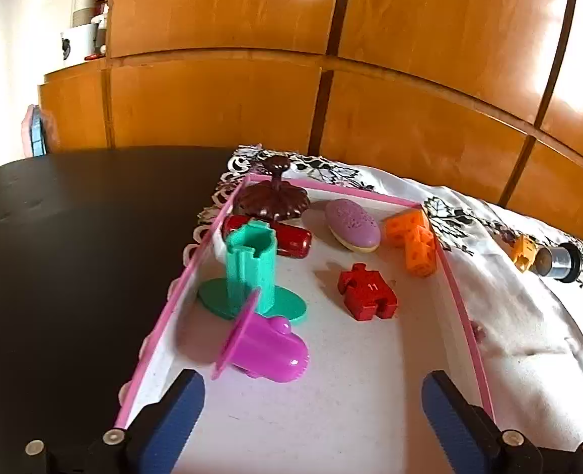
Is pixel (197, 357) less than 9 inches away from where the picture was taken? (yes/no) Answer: Yes
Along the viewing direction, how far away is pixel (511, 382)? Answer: 6.6 inches
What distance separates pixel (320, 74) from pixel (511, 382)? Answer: 18.0 inches
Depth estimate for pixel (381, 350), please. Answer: 7.4 inches
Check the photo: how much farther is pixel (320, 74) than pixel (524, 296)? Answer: 6.8 inches
